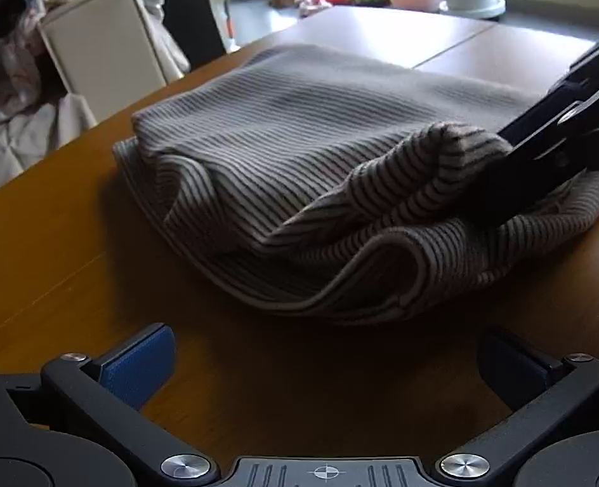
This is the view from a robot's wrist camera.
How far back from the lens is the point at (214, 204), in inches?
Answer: 8.2 inches.
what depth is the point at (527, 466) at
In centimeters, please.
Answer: 6.0 centimeters.
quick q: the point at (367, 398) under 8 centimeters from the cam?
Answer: Nope.
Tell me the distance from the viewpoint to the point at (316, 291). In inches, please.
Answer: 7.4 inches.
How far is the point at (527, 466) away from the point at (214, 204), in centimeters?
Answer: 17.3 centimeters.
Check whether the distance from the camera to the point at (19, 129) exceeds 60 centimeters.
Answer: Yep.
